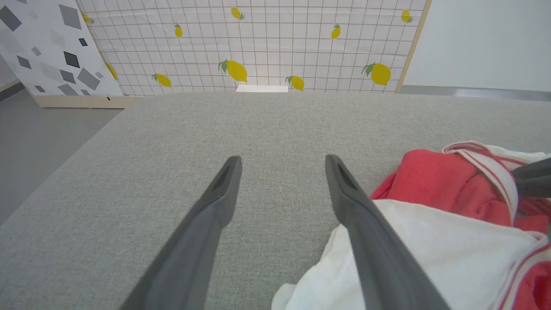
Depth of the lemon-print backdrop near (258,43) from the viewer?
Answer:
80.5 centimeters
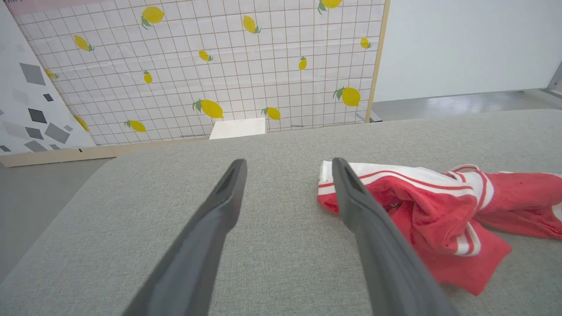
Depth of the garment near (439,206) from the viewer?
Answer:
16.7 centimeters
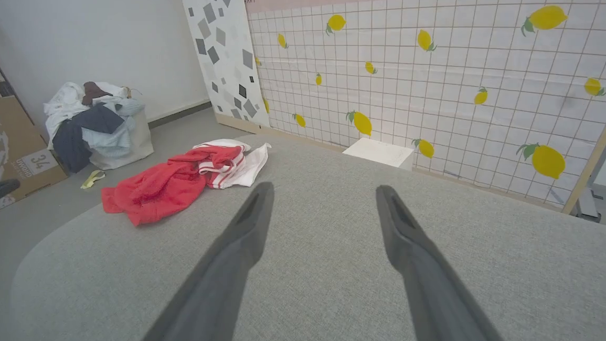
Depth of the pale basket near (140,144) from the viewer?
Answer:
150.6 centimeters
